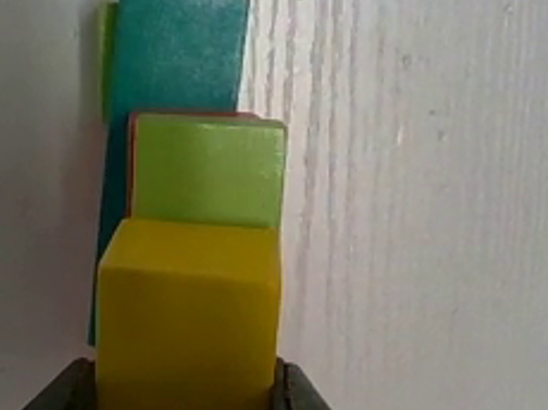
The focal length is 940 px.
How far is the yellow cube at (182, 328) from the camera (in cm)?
13.1
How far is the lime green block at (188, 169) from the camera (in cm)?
15.1
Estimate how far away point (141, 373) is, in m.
0.132
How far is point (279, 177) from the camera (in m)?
0.151
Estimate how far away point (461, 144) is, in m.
0.229
